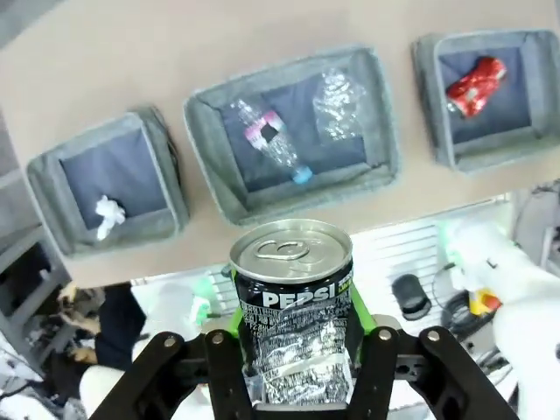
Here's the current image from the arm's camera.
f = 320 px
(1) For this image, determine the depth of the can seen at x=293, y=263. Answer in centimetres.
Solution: It's roughly 11.8 centimetres from the lens.
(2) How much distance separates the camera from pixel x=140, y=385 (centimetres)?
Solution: Estimated at 8.4 centimetres.
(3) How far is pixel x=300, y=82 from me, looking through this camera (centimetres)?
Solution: 46.7 centimetres, roughly.
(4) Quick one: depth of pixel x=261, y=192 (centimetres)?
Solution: Close to 54.0 centimetres.
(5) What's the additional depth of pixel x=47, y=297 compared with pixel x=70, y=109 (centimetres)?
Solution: 96.3 centimetres.
